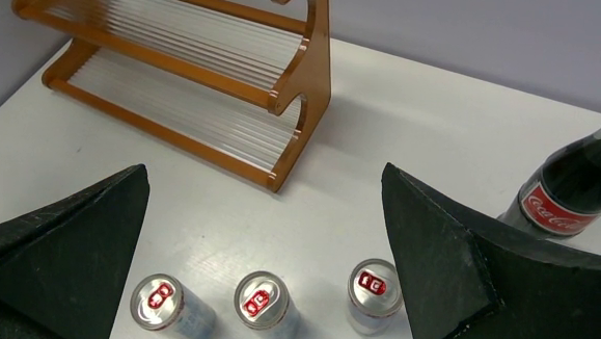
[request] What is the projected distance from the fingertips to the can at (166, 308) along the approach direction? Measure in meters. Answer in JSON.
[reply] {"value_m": 0.03}
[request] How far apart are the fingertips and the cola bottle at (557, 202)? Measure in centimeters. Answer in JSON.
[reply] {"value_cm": 33}
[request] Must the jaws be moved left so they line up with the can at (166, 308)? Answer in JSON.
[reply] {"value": true}
